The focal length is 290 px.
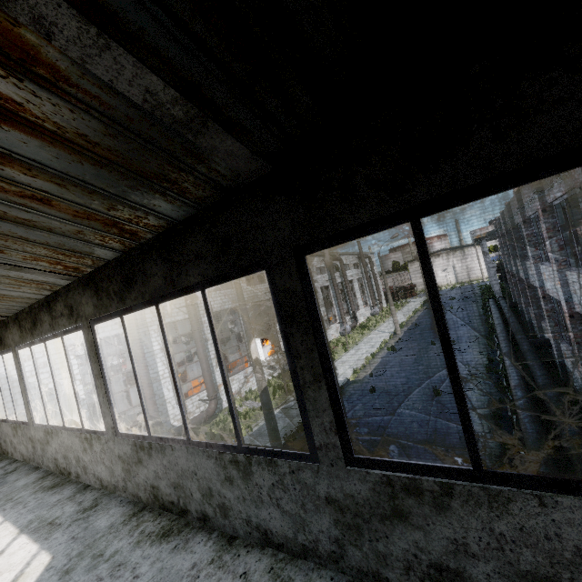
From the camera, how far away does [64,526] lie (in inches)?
137

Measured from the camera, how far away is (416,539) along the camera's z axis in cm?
177

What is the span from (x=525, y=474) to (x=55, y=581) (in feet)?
13.0

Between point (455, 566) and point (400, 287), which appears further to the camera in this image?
point (400, 287)

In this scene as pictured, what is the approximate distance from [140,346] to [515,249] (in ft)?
82.5

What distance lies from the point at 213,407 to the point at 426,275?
1955cm

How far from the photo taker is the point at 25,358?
41.8 ft

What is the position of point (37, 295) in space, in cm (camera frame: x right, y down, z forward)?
(-380, 6, 436)

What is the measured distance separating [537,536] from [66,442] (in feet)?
19.3

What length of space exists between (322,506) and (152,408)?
636 inches

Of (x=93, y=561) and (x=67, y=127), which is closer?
(x=67, y=127)

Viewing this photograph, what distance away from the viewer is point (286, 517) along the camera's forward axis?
2312 millimetres

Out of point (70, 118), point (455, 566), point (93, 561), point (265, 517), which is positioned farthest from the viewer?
point (93, 561)

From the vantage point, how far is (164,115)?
1530 mm

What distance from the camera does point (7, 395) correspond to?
12.1 metres

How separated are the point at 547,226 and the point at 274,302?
37.0ft

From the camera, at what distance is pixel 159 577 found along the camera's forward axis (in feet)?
7.98

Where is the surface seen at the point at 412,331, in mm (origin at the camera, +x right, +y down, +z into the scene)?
(12783, 4261, 30641)

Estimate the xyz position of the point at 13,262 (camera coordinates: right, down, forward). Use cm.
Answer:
(-305, -31, 320)

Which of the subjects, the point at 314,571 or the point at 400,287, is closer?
the point at 314,571

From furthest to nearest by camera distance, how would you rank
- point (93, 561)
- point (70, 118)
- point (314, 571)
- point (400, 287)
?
point (400, 287), point (93, 561), point (314, 571), point (70, 118)

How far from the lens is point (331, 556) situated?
2125mm

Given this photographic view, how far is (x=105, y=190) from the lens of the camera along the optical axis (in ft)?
6.97
